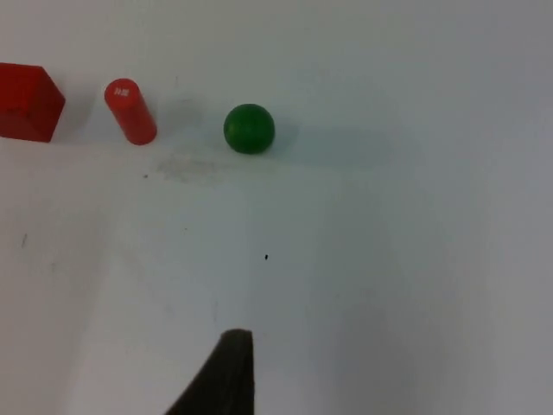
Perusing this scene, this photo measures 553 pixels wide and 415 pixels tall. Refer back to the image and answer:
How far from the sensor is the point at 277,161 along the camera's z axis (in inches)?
18.19

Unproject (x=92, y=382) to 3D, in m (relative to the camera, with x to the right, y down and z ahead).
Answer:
(-0.135, 0.118, 0.392)

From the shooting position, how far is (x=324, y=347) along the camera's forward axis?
15.55 inches

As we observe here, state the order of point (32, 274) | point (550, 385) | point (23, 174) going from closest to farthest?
point (550, 385)
point (32, 274)
point (23, 174)

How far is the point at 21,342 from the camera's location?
1.332 feet

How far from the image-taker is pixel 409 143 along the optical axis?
0.464 metres

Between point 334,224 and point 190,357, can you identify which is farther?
point 334,224

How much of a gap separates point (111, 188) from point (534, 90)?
1.272 feet

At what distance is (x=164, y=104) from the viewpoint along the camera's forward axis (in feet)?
1.611

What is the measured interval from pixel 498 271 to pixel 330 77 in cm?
22.9

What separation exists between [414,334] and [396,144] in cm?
16.7

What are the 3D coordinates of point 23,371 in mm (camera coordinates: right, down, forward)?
(-188, 111, 397)

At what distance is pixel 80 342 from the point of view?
15.91 inches

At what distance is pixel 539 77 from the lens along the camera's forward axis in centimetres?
48.8

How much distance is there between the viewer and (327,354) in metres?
0.393

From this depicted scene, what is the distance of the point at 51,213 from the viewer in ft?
1.475

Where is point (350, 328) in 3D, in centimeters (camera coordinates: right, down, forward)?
(5.7, 8.1, 40.0)

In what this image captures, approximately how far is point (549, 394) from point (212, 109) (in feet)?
1.170

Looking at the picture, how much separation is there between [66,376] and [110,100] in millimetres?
214

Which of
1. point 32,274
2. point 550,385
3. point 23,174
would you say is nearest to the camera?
point 550,385

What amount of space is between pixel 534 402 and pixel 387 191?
0.190 metres

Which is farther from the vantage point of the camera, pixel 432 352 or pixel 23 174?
pixel 23 174

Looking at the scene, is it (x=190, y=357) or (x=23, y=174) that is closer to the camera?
(x=190, y=357)
